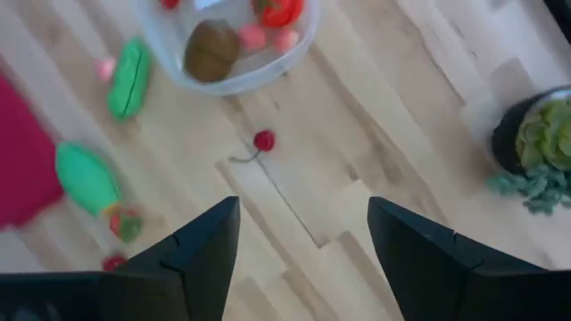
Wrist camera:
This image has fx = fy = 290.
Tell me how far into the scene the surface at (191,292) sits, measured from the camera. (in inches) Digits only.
2.4
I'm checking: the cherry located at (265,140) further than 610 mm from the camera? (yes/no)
No
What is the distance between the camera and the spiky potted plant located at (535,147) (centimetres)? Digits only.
26.2
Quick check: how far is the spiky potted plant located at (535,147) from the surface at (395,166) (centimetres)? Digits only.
12.6
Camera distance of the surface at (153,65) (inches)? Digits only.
13.1
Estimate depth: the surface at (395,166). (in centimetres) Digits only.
33.5
